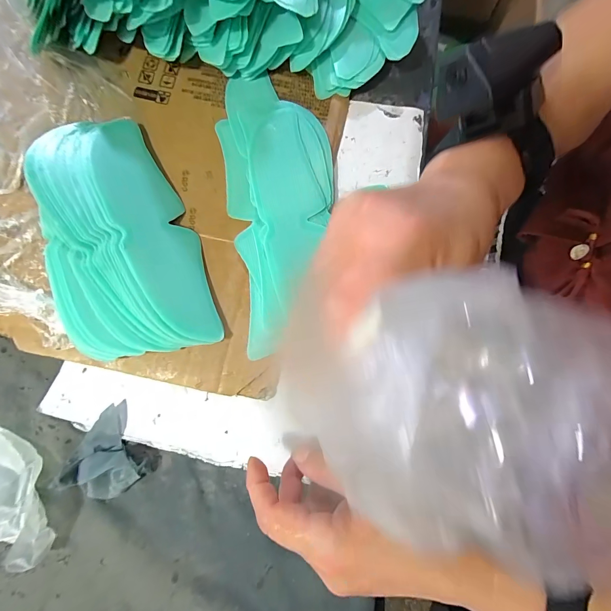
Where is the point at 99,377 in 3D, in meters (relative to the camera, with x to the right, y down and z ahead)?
(-0.191, 0.067, 0.278)

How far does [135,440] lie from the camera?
10.46 inches

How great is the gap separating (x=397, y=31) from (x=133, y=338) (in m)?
0.393

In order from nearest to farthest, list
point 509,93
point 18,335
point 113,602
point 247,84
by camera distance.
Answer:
point 509,93
point 113,602
point 18,335
point 247,84

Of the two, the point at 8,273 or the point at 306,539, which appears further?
the point at 8,273

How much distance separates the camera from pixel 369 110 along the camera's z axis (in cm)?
32.6

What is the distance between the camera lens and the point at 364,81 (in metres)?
0.311

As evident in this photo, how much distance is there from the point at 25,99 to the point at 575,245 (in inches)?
20.83

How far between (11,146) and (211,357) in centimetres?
29.7

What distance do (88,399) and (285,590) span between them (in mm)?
233

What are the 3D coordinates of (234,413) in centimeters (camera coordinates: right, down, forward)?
(-6.4, 9.8, 27.3)

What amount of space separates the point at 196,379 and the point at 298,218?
174 millimetres

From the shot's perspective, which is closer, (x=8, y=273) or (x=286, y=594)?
(x=286, y=594)

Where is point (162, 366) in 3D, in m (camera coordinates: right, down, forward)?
(-0.128, 0.055, 0.269)

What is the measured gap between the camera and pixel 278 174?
29.2 centimetres

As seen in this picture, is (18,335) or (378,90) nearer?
(18,335)

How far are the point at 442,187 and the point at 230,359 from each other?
0.693 feet

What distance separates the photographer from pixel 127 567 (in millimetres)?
244

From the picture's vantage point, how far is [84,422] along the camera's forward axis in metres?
0.267

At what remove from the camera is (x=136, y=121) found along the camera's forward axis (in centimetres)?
31.2

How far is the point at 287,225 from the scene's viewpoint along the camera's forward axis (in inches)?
11.02

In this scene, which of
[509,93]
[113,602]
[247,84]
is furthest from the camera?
[247,84]

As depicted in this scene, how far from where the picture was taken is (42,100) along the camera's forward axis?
320 millimetres
